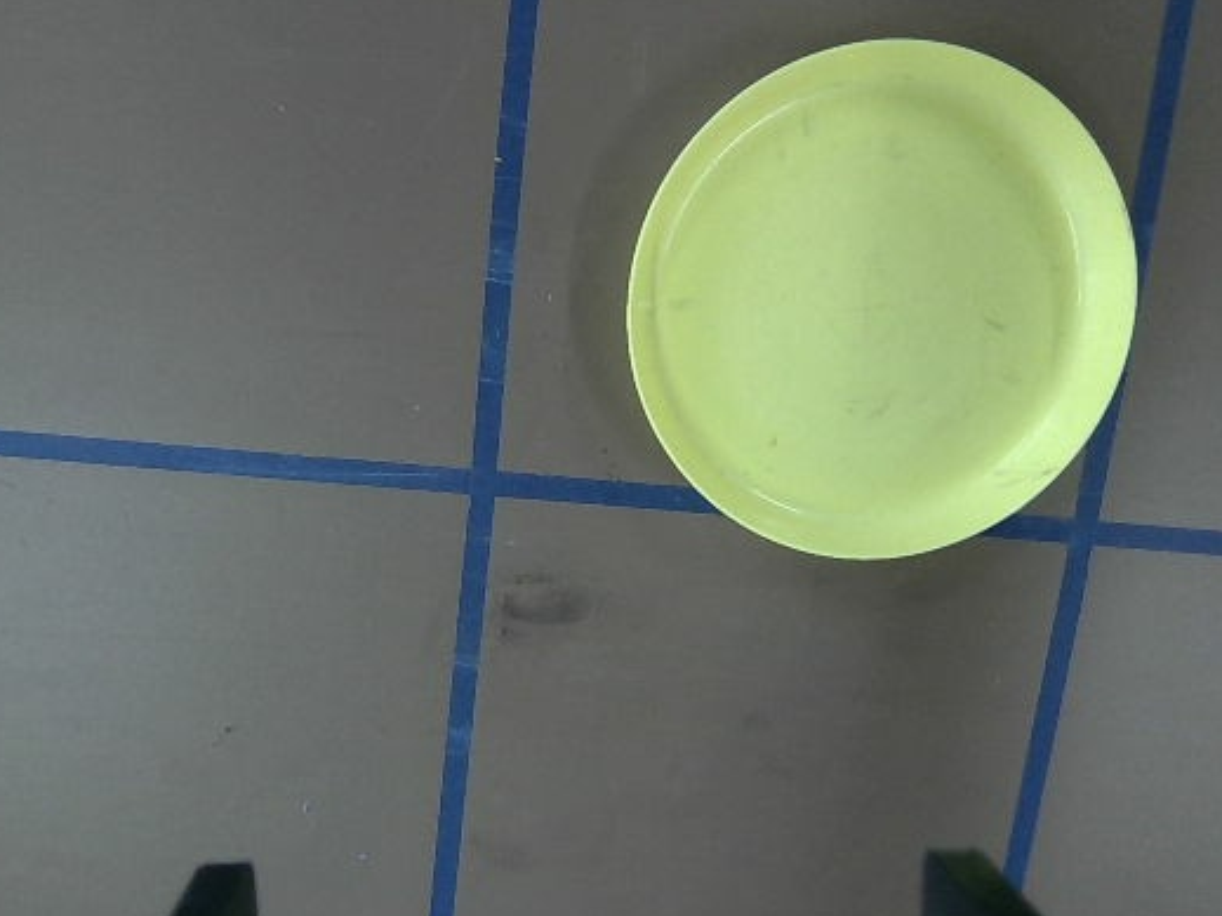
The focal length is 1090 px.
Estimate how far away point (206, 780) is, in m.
0.442
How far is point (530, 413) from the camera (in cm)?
41.5
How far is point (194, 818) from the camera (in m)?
0.445
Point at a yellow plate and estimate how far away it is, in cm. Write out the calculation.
Location: (879, 316)
Endpoints: (695, 485), (1068, 112)
Size in the image = sqrt((1068 - 695)^2 + (485 - 112)^2) = 528 px
Real size: about 18.5 cm
Distance from the camera = focal length * real size / size in the image = 1090 * 18.5 / 528 = 38.2 cm
